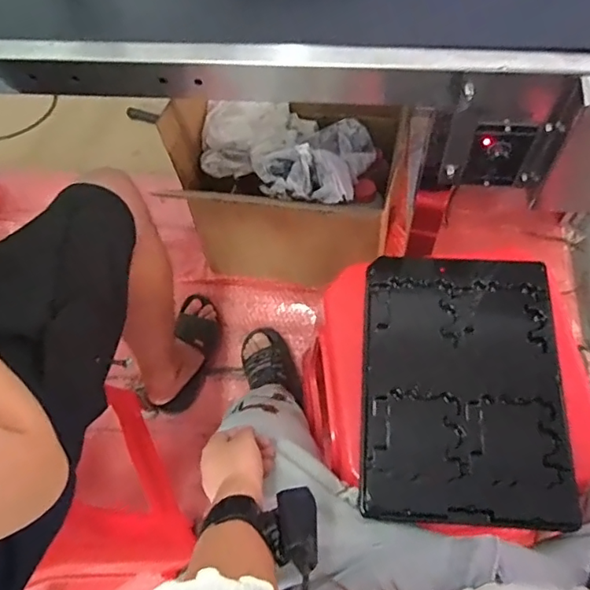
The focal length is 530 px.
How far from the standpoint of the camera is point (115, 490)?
113.4 centimetres

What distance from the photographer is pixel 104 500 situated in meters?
1.120

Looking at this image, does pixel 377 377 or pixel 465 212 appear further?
pixel 465 212

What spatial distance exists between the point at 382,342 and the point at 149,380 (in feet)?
1.950

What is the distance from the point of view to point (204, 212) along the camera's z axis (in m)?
1.071

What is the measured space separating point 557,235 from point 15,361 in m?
1.146

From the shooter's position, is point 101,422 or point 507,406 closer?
point 507,406

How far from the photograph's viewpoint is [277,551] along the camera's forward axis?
1.478 ft

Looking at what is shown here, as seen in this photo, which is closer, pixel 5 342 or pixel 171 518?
pixel 5 342

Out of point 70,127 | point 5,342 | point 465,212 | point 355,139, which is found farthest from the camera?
point 70,127

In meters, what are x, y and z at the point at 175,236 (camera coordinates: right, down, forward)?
(-0.288, -0.142, 1.287)

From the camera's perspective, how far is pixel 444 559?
1.389 ft

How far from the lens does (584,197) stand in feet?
4.405

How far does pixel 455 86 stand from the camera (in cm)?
48.3

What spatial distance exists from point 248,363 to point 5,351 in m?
0.594

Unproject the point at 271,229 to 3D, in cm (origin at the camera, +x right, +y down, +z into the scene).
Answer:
(-4.8, -13.4, 107.3)

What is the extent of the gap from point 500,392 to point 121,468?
85.7 cm

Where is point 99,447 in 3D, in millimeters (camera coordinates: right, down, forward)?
(-400, 311, 1124)

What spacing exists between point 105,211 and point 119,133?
2.783 feet

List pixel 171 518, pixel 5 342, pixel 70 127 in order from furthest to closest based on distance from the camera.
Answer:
pixel 70 127 > pixel 171 518 > pixel 5 342

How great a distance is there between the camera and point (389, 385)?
590 mm

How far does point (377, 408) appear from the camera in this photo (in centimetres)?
58.2

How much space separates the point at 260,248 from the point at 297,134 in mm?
243
